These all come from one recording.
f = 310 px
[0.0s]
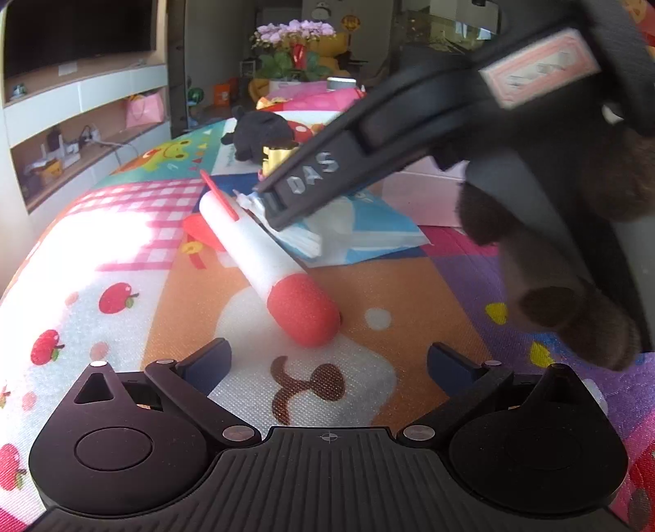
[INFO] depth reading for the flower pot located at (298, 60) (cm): 121.2
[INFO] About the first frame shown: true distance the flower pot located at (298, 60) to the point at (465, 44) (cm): 185.6
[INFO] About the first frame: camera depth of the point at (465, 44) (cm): 196.9
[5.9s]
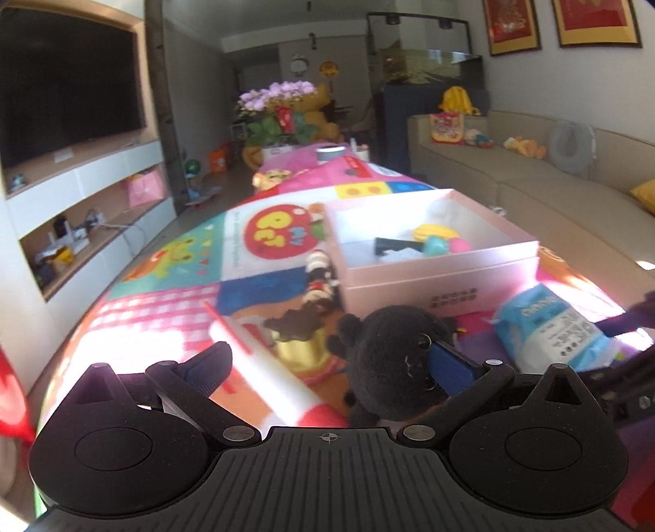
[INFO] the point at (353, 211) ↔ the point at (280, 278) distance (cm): 13.7
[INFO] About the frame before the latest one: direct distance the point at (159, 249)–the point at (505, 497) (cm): 25.9
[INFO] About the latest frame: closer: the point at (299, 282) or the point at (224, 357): point at (224, 357)
